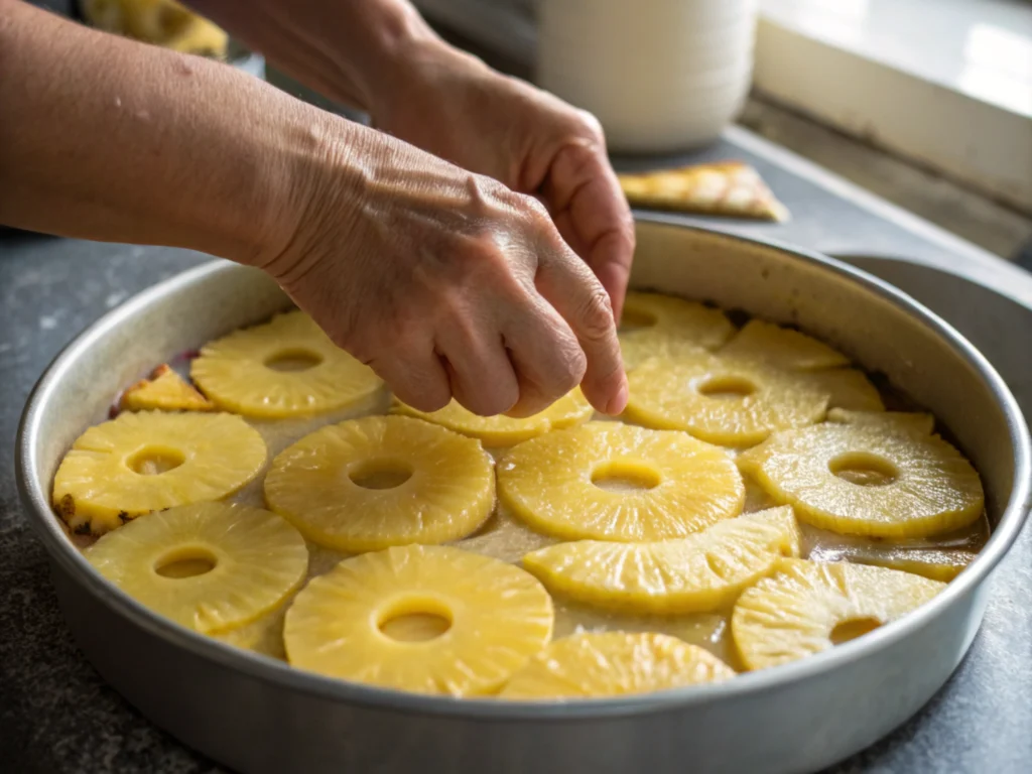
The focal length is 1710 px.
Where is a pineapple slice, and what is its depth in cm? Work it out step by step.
Position in the image: (670, 566)
Endpoints: (544, 584), (798, 548)
Size in pixels = sqrt((798 - 544)^2 + (584 - 548)^2) = 257 px
Actual size ≈ 8.0 cm
Depth = focal length * actual size / size in pixels = 1710 * 8.0 / 257 = 53.2 cm
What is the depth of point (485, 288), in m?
0.531
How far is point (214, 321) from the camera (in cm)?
68.3
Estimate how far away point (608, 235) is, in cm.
65.8
